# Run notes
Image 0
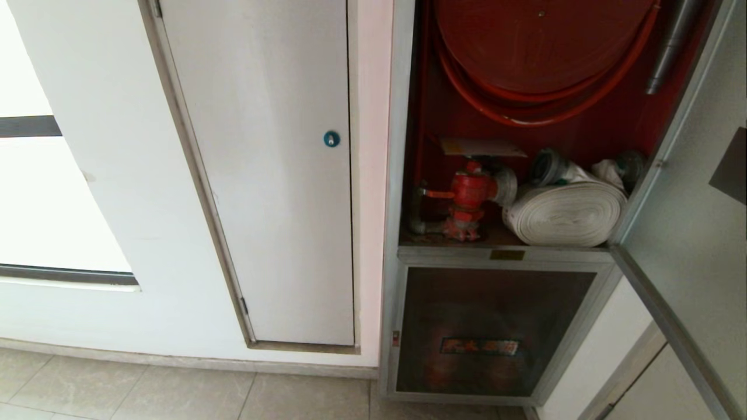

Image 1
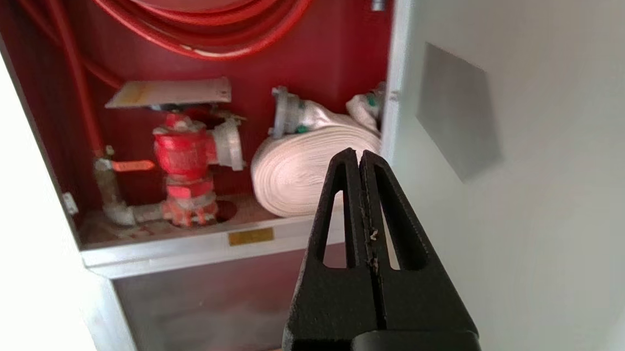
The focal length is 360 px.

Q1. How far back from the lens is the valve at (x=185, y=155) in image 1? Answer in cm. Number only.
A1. 67.8

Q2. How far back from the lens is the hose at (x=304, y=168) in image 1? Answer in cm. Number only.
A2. 71.9

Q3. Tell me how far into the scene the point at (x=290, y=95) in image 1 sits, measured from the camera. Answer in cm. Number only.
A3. 70.3

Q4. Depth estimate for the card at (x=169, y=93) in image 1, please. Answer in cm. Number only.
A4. 65.6

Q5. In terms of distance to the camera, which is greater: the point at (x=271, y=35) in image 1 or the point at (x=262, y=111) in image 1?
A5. point at (x=262, y=111) in image 1

